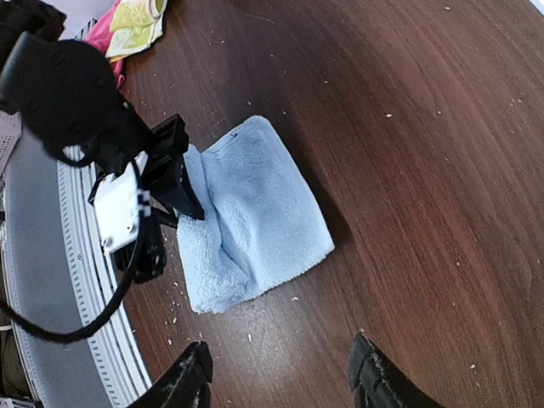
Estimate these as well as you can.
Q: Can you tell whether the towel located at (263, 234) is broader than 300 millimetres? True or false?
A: False
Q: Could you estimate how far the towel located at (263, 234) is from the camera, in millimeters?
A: ~278 millimetres
